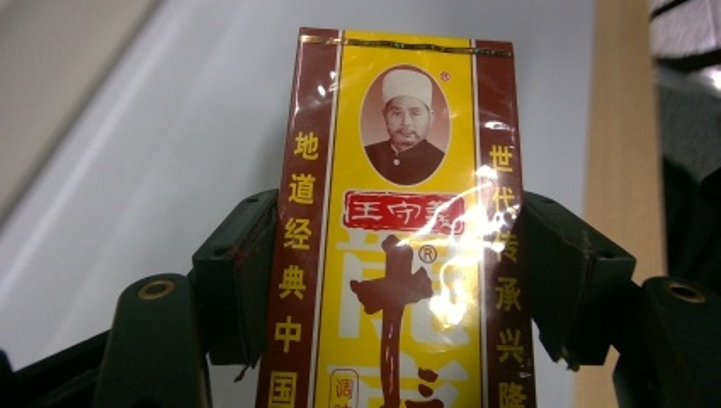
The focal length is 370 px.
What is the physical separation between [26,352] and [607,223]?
0.21 metres

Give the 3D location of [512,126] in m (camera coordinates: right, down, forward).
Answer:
(0.035, -0.018, 0.085)

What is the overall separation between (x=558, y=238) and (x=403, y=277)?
0.03m

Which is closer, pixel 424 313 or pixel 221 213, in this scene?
pixel 424 313

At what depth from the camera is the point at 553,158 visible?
0.15 metres

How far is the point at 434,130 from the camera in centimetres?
8.4

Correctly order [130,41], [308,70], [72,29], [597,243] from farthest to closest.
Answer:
1. [130,41]
2. [72,29]
3. [308,70]
4. [597,243]

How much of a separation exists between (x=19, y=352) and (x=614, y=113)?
0.25 metres

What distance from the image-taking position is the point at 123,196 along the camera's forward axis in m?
0.13

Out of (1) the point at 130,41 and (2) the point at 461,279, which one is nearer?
(2) the point at 461,279

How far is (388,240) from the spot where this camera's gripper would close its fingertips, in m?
0.04

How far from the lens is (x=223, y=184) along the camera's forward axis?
0.13 metres

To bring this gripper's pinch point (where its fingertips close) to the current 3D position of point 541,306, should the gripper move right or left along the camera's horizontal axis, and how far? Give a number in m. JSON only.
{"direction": "right", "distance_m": 0.027}

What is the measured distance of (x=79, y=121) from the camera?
5.40 inches

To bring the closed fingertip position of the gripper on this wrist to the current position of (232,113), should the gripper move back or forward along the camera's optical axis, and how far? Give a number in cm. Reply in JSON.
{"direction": "forward", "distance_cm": 3.3}

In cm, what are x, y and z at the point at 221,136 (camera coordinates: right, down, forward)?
(-5.3, -2.6, 14.2)

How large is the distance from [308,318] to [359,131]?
0.04 meters

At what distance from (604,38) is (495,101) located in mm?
162

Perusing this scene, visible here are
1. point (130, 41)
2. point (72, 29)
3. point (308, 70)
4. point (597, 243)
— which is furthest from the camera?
point (130, 41)

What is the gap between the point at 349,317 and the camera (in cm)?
7.3

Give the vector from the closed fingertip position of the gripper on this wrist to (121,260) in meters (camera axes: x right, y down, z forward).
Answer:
(-0.088, 0.011, 0.007)

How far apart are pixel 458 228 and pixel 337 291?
2.8 centimetres

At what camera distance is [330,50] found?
0.09m

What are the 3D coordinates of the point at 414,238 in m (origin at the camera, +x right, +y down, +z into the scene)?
(0.011, 0.007, 0.077)

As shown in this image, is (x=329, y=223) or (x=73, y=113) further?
(x=73, y=113)

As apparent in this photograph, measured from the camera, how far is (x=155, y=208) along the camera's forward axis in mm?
129

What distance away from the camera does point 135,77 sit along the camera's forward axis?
0.494 ft
